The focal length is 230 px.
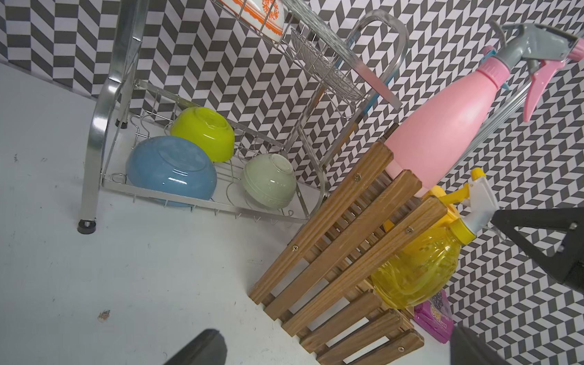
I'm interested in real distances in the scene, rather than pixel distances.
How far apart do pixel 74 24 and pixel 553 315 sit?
116.0 centimetres

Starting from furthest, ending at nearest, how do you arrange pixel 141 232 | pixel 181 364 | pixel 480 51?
pixel 480 51
pixel 141 232
pixel 181 364

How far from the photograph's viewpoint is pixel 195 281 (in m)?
0.343

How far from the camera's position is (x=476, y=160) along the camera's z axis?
29.74 inches

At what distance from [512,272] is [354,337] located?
0.622 metres

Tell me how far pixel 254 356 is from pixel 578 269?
36.7cm

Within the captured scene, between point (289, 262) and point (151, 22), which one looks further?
point (151, 22)

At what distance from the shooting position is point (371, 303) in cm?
27.6

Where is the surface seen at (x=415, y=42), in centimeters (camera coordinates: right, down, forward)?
(29.5, -31.1, 54.4)

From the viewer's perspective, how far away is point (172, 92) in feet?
1.719

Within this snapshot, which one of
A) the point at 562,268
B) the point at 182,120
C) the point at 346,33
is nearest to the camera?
the point at 562,268

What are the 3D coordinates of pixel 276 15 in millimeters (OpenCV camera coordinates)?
(-15, -184, 293)

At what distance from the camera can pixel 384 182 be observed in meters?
0.232

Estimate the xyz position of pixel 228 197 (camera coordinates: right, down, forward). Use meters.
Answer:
(-0.128, 0.033, 0.498)

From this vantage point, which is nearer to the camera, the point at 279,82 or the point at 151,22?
the point at 151,22

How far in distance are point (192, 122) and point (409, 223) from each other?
15.02 inches

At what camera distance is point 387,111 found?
656 millimetres

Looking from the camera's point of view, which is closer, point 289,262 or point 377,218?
point 377,218

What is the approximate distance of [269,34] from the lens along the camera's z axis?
315 millimetres

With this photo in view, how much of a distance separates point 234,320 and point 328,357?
0.154 m

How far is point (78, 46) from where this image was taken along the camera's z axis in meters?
0.460

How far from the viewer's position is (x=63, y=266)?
285mm

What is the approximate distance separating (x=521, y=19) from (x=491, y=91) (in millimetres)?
563
